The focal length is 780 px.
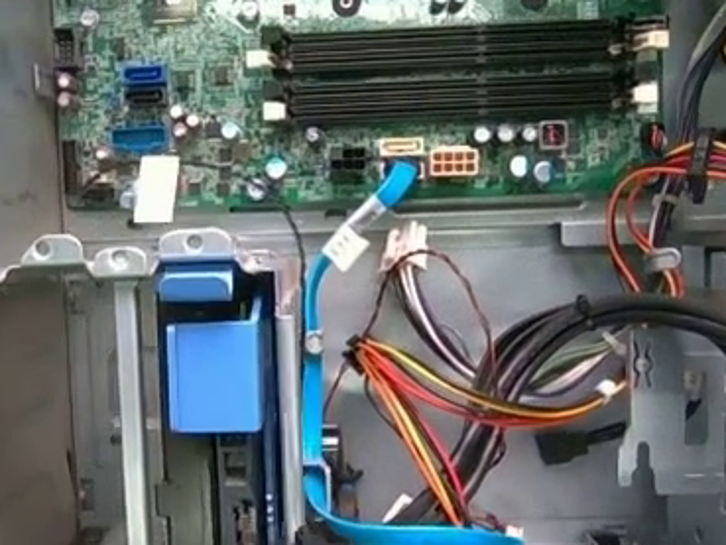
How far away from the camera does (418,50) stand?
31.6cm

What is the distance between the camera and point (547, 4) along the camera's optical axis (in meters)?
0.322

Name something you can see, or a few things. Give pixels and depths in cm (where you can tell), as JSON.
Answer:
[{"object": "green motherboard", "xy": [429, 34], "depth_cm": 31.5}, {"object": "disk", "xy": [215, 368], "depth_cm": 18.1}, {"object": "blue data cable", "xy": [313, 313]}]

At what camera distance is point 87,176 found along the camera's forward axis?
312mm

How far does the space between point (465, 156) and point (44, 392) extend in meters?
0.190

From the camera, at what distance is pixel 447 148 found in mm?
313

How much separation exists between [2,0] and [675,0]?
0.864ft

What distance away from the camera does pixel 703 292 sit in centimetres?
29.8

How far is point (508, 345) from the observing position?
0.978 ft

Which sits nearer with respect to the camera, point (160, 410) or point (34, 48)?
point (160, 410)

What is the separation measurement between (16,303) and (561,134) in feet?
0.718

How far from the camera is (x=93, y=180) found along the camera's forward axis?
307 millimetres

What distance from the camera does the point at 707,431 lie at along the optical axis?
291mm

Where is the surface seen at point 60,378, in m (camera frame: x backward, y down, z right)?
(-0.316, 0.045, -0.128)

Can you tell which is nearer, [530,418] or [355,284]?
[530,418]

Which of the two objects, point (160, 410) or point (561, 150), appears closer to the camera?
point (160, 410)

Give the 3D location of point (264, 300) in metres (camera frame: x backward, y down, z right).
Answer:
(-0.192, 0.007, -0.025)

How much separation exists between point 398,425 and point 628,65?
0.167m
